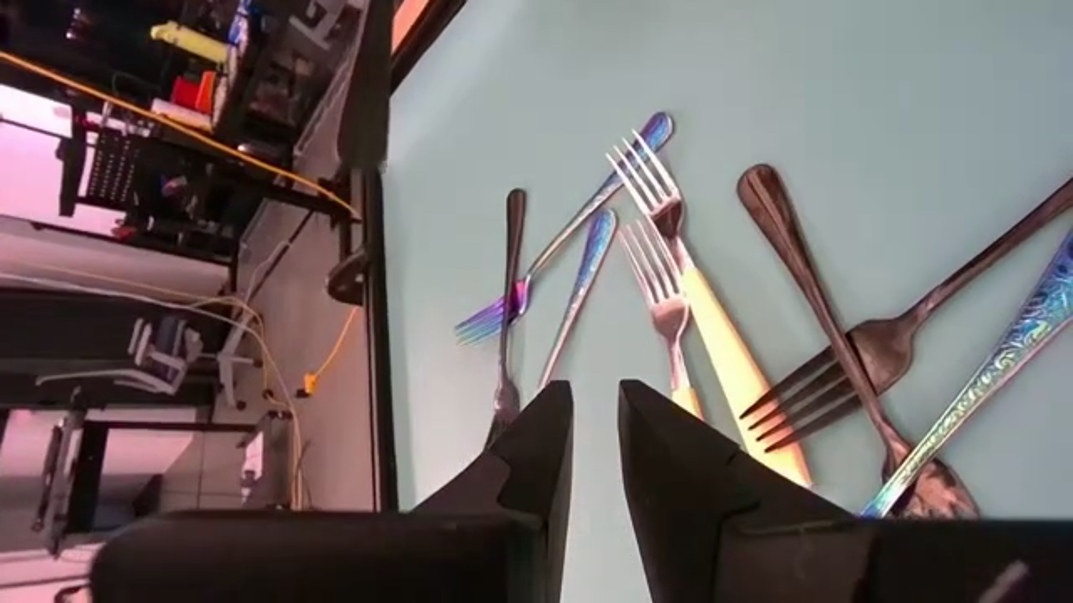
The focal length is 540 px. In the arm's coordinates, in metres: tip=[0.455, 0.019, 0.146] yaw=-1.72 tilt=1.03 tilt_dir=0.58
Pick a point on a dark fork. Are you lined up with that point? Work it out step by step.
Dark fork: pixel (813, 396)
Where the gripper would land if lowered vertically: (863, 446)
Gap right in the picture ≈ -0.012 m
Gap up in the picture ≈ 0.020 m
Picture right, in the arm's axes = (cos(yaw), sin(yaw)) = (cos(-1.72), sin(-1.72)) = (-0.149, -0.989)
Picture up, in the arm's axes = (-sin(yaw), cos(yaw)) = (0.989, -0.149)
Move = gap right · picture right + gap up · picture up = -0.012 · (-0.149, -0.989) + 0.020 · (0.989, -0.149) = (0.022, 0.009) m
Goal = tip + move = (0.455, 0.019) + (0.022, 0.009) = (0.477, 0.028) m
Distance to move = √(0.022² + 0.009²) = 0.024 m
Lined up (within 0.02 m)? 0.024 ≥ 0.02, so no
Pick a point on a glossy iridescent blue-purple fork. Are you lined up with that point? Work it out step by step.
Glossy iridescent blue-purple fork: pixel (482, 325)
Where the gripper would land if lowered vertically: (863, 446)
Gap right in the picture ≈ -0.234 m
Gap up in the picture ≈ 0.102 m
Picture right, in the arm's axes = (cos(yaw), sin(yaw)) = (cos(-1.72), sin(-1.72)) = (-0.149, -0.989)
Picture up, in the arm's axes = (-sin(yaw), cos(yaw)) = (0.989, -0.149)
Move = gap right · picture right + gap up · picture up = -0.234 · (-0.149, -0.989) + 0.102 · (0.989, -0.149) = (0.136, 0.216) m
Goal = tip + move = (0.455, 0.019) + (0.136, 0.216) = (0.591, 0.235) m
Distance to move = √(0.136² + 0.216²) = 0.255 m
Lined up (within 0.02 m)? 0.255 ≥ 0.02, so no
